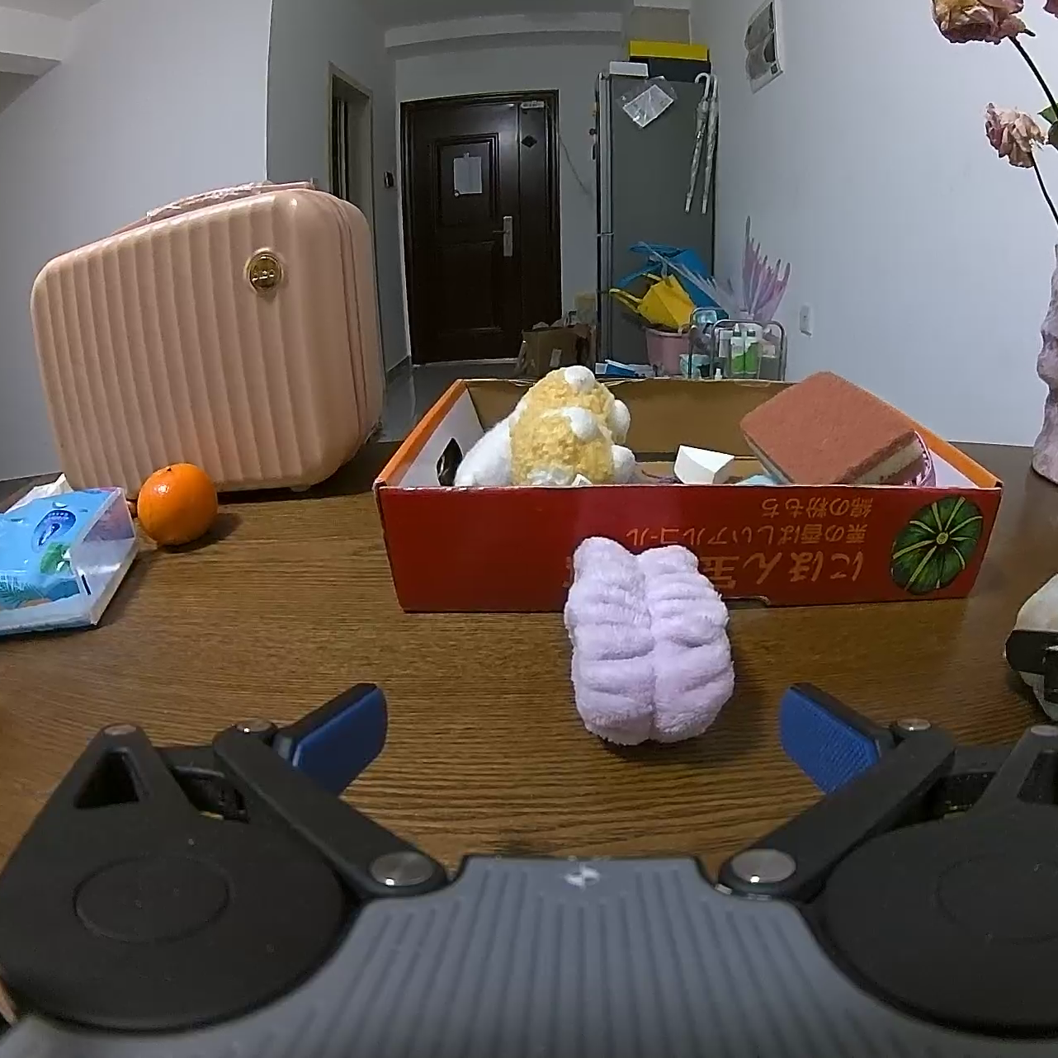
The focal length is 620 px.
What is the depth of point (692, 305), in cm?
248.0
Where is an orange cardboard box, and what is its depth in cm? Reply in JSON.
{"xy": [466, 549], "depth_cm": 29.7}
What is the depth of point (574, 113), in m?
3.839
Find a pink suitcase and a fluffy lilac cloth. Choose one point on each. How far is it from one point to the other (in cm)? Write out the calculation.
Pink suitcase: at (214, 337), depth ≈ 38.5 cm
Fluffy lilac cloth: at (645, 620), depth ≈ 22.2 cm
Difference across the image ≈ 34.9 cm
Depth difference = 38.5 - 22.2 = 16.3 cm
Distance = √(difference across the image² + depth difference²) = √(34.9² + 16.3²) = 38.5 cm
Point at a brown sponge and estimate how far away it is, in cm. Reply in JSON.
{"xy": [824, 430], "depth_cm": 32.5}
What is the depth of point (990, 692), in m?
0.246
